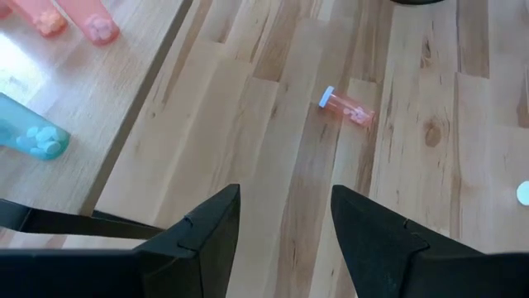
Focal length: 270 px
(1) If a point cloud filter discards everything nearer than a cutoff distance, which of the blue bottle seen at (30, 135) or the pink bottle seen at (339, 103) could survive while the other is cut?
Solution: The pink bottle
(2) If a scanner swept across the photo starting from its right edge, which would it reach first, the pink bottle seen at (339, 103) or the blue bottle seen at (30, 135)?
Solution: The pink bottle
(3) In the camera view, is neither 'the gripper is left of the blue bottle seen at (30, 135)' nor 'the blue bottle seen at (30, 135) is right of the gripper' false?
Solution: No
